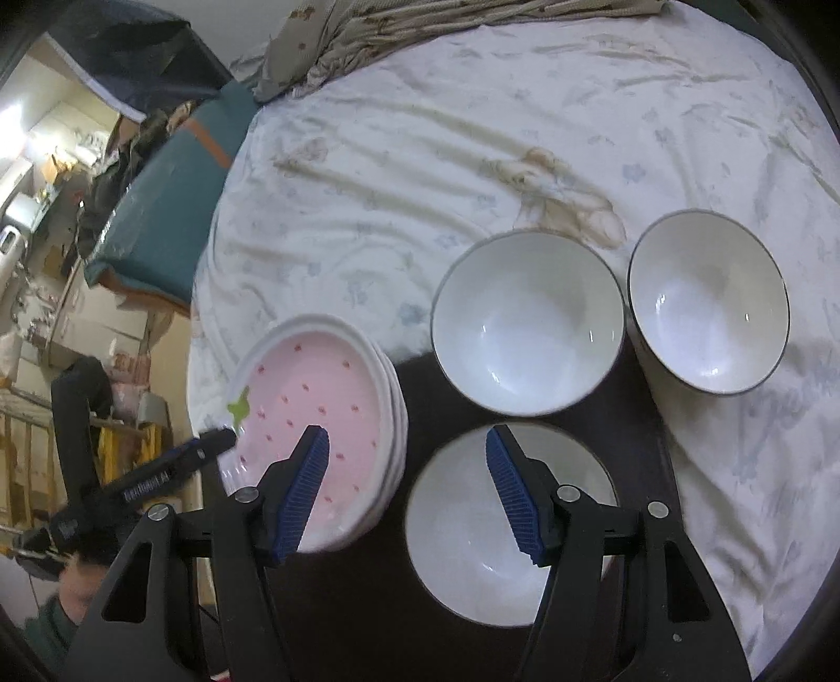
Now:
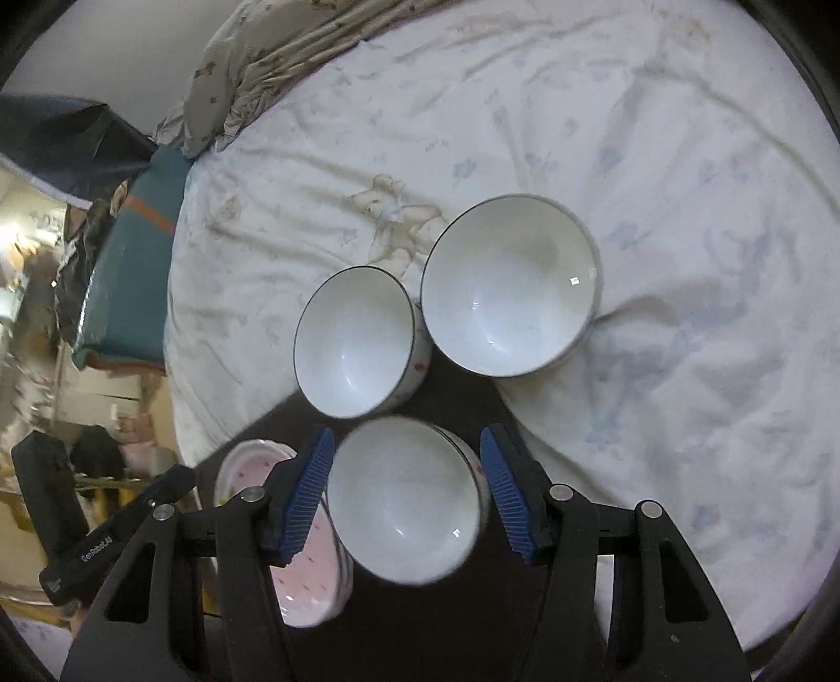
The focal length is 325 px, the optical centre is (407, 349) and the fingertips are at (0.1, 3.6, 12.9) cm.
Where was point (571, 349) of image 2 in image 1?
[760, 382]
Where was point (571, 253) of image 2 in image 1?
[749, 289]
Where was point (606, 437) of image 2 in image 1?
[747, 471]
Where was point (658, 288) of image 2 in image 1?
[798, 340]
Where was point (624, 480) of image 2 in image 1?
[756, 515]
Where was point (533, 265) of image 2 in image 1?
[708, 289]
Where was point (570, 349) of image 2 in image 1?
[761, 382]
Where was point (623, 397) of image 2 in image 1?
[765, 434]
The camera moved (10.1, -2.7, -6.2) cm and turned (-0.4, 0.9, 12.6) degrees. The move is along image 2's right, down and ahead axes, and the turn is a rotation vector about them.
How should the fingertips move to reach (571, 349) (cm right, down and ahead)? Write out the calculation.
Match in image 1: (760, 382)
Lens distortion: too large to triangulate
Estimated depth ≈ 14.7 cm
Right of the camera ≈ 8.2 cm
Down from the camera ≈ 0.0 cm
From the fingertips = (right, down, depth) − fingertips = (8.2, 0.0, 14.7) − (0.1, 3.6, 12.9) = (8.1, -3.6, 1.8) cm
Would closing now pinch that exact spot? no
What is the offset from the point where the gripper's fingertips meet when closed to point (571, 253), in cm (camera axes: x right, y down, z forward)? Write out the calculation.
Match in image 1: (749, 289)
Lens distortion: too large to triangulate
Estimated depth ≈ 18.4 cm
Right of the camera ≈ 10.6 cm
Down from the camera ≈ -6.2 cm
From the fingertips = (right, down, depth) − fingertips = (10.6, -6.2, 18.4) − (0.1, 3.6, 12.9) = (10.5, -9.8, 5.5) cm
Would closing now pinch that exact spot? no
